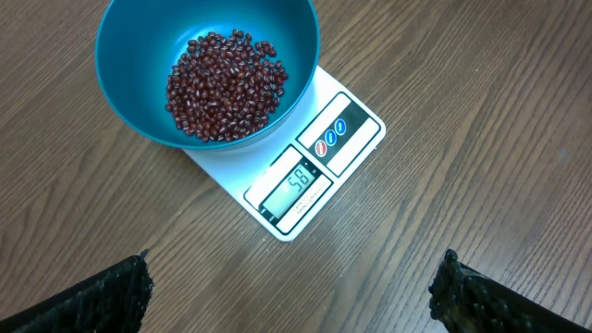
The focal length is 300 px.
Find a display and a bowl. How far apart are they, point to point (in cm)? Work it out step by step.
Display: pixel (299, 179), depth ≈ 28.4 cm
Bowl: pixel (149, 27), depth ≈ 26.0 cm
Gap across the image ≈ 18.7 cm
Depth gap = 28.4 - 26.0 = 2.4 cm
Distance = √(gap across the image² + depth gap²) = √(18.7² + 2.4²) = 18.9 cm
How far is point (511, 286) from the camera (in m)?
0.279
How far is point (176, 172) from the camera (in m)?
0.305
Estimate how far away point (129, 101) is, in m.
0.232
